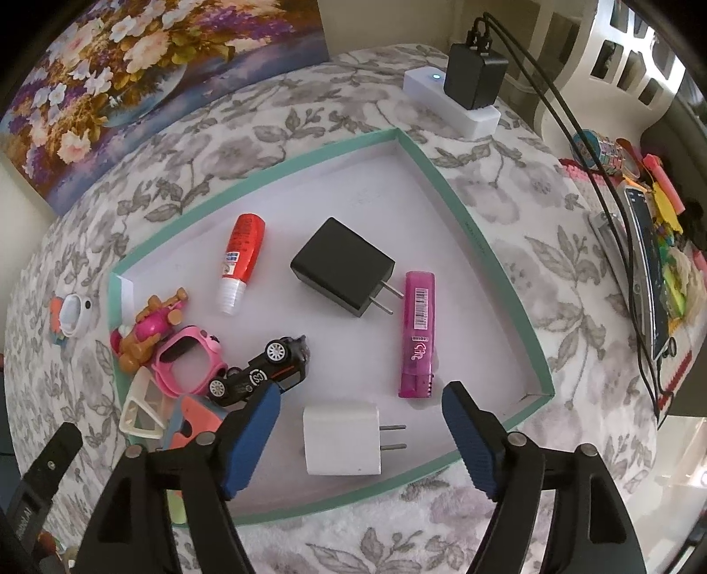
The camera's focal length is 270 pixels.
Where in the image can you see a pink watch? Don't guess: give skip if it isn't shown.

185,360

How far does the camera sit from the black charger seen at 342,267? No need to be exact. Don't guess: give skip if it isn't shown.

The range from the camera to the black charger seen at 342,267 is 157 millimetres.

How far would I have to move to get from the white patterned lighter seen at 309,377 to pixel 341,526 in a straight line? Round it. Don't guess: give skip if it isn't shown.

skip

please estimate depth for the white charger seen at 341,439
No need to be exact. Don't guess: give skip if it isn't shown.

From the lens, the white charger seen at 341,439 is about 134 millimetres away.

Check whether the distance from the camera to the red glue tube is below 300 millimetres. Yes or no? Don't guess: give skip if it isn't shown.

Yes

